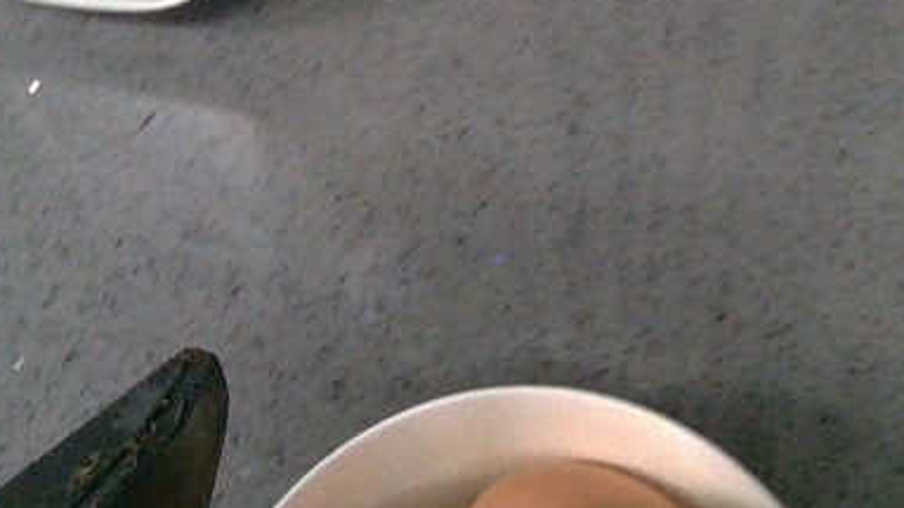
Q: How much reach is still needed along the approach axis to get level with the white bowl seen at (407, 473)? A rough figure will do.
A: In the pointing direction, the distance still to close between the jaws and the white bowl seen at (407, 473) is 2 in.
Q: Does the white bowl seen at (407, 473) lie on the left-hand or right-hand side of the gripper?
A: To reach the white bowl seen at (407, 473), the hand has to go left.
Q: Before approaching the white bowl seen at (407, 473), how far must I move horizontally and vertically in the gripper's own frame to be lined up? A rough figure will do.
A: The in-plane displacement from the gripper axis to the white bowl seen at (407, 473) amounts to 1 in to the left and 3 in down.
